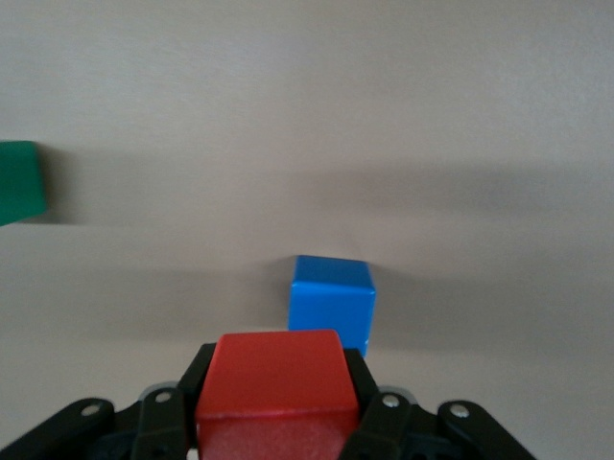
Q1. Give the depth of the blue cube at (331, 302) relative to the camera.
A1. It's about 0.223 m away.

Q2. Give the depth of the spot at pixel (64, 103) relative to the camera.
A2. It's about 0.240 m away.

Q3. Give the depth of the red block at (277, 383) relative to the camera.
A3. It's about 0.122 m away.

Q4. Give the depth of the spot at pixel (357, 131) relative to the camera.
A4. It's about 0.241 m away.

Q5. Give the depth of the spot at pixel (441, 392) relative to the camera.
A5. It's about 0.294 m away.

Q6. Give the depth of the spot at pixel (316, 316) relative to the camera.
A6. It's about 0.226 m away.

